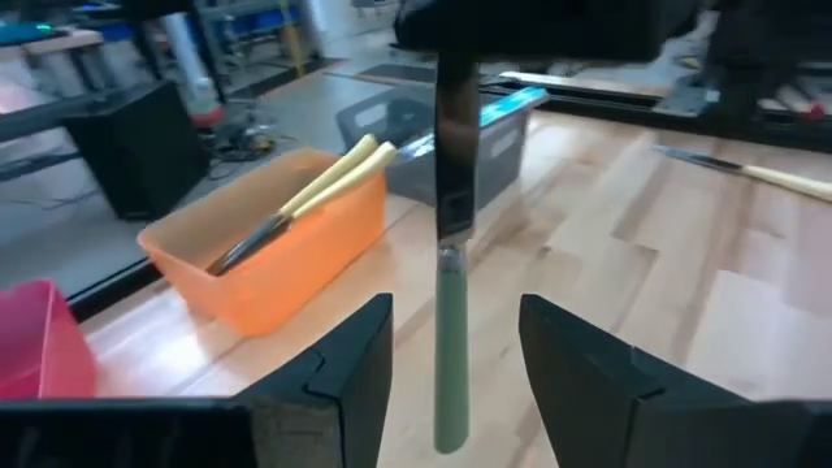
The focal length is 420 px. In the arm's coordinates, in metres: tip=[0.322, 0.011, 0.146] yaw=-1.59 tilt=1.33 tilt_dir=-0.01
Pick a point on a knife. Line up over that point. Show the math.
Knife: pixel (455, 131)
Spot straight below the gripper: below the picture
Gap right in the picture ≈ 0.001 m
Gap up in the picture ≈ 0.026 m
Picture right, in the arm's axes = (cos(yaw), sin(yaw)) = (cos(-1.59), sin(-1.59)) = (-0.019, -1.000)
Picture up, in the arm's axes = (-sin(yaw), cos(yaw)) = (1.000, -0.019)
Move = gap right × picture right + gap up × picture up = 0.001 × (-0.019, -1.000) + 0.026 × (1.000, -0.019) = (0.026, -0.001) m
Target = tip + move = (0.322, 0.011) + (0.026, -0.001) = (0.348, 0.010) m
Length of the move = √(0.026² + (-0.001)²) = 0.026 m
Lined up already (within 0.02 m)? 0.026 ≥ 0.02, so no
